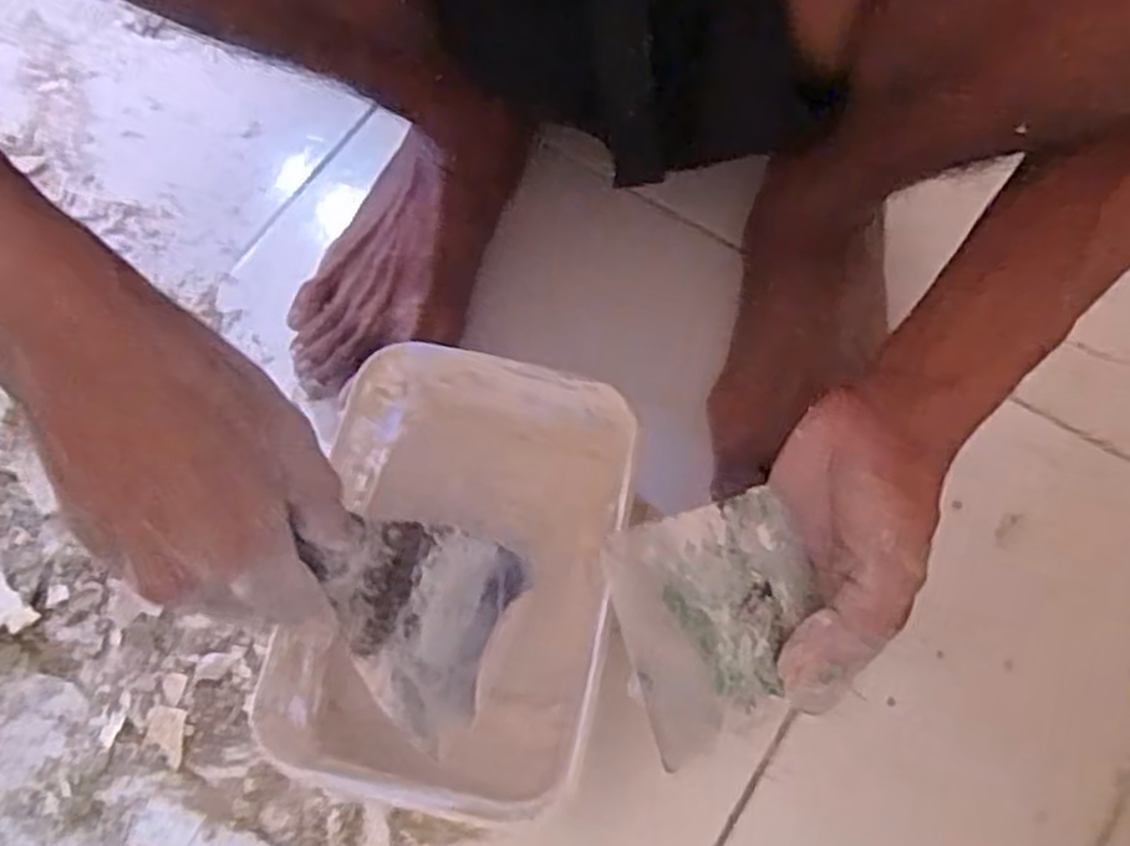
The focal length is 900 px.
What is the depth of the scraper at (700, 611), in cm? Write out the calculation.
Edges: (634, 526), (706, 751)
True size ≈ 8.5 cm
Size in the image = √((706 - 634)² + (751 - 526)²) = 236 px
Distance = focal length × true size / size in the image = 900 × 8.5 / 236 = 32.4 cm
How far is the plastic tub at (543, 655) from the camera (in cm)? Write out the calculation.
Edges: (501, 356), (399, 807)
True size ≈ 21.7 cm
Size in the image = √((501 - 399)² + (807 - 356)²) = 462 px
Distance = focal length × true size / size in the image = 900 × 21.7 / 462 = 42.3 cm
